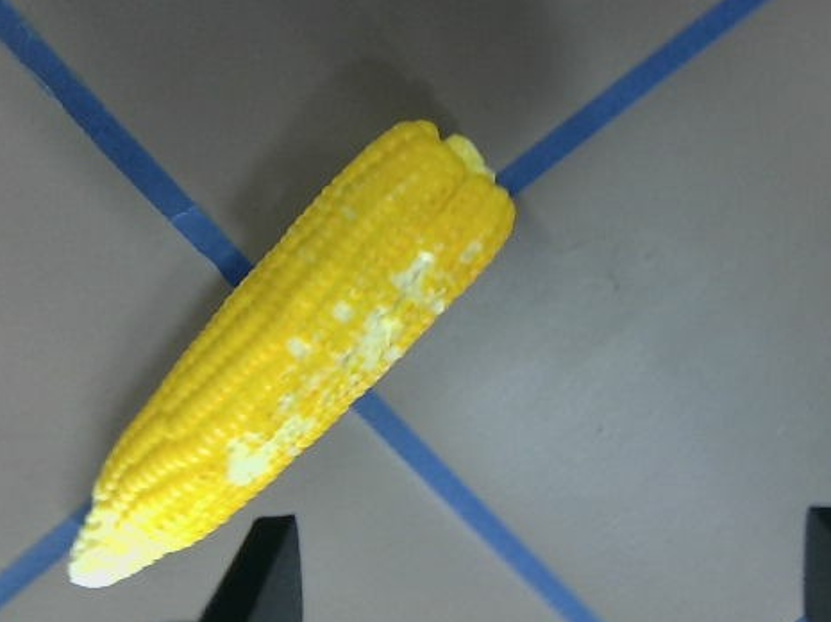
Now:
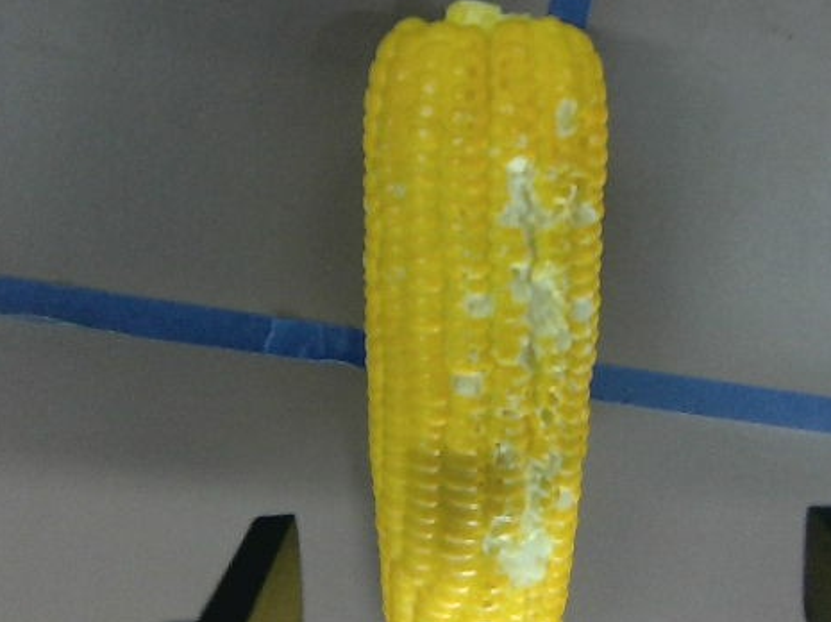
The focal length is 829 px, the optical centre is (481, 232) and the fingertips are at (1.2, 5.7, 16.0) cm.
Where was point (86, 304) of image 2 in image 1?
[83, 101]
